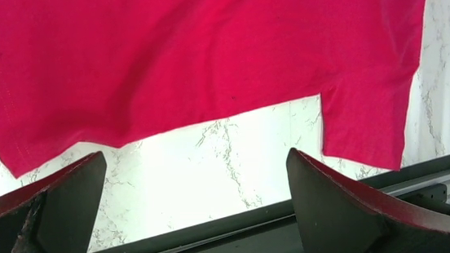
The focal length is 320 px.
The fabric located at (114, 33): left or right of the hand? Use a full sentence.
The side of the gripper that the fabric located at (114, 33) is on is the left.
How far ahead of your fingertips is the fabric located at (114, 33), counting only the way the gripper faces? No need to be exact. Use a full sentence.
The approach-axis offset between the TCP and the fabric located at (114, 33) is 0.18 meters.
